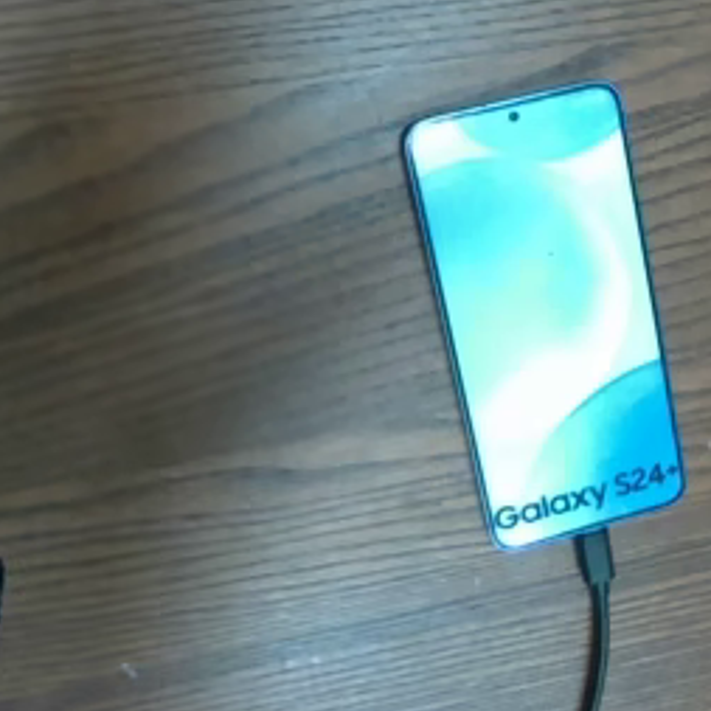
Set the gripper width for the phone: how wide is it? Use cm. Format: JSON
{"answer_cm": 7.5}

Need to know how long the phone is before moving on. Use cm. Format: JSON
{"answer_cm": 15.6}

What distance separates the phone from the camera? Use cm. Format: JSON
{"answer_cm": 30.6}

